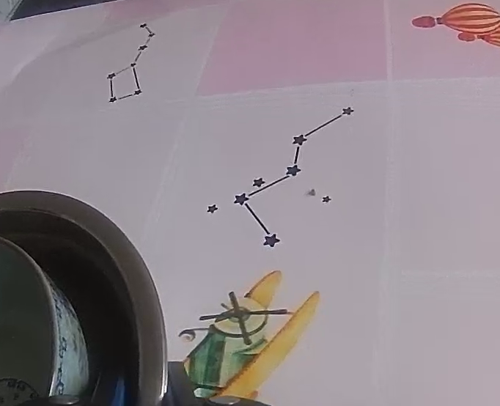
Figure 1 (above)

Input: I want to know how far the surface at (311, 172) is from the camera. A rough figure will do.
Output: ~23 centimetres
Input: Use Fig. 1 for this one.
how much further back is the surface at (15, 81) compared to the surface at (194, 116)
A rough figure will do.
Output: ~8 centimetres
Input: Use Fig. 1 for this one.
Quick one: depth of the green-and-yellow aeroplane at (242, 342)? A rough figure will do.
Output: ~19 centimetres
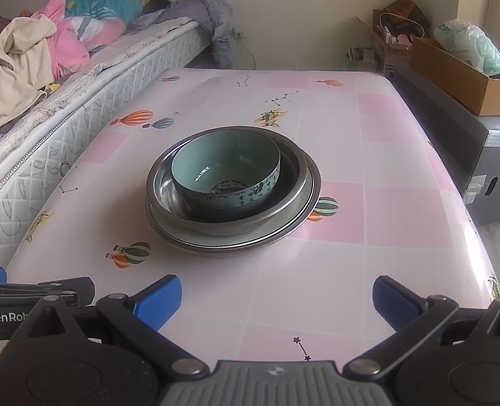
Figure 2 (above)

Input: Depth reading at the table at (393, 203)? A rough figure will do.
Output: ~33 centimetres
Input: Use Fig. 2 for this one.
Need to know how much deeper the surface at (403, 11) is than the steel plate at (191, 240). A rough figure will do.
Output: ~102 centimetres
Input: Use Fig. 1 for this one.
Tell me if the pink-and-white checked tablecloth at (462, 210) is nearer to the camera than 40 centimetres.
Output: yes
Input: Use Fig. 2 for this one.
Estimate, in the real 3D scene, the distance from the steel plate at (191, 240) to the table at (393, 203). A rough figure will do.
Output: ~24 centimetres
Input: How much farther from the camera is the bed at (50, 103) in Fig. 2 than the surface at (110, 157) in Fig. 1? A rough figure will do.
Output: 40 centimetres
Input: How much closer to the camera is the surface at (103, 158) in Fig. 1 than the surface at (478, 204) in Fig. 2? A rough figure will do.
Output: 50 centimetres
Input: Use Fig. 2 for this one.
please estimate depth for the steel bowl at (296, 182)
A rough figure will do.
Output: ~29 centimetres
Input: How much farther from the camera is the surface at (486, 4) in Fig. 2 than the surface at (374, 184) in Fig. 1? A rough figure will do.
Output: 61 centimetres
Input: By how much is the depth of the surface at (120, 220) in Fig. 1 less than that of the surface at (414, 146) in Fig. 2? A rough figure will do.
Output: 17 centimetres
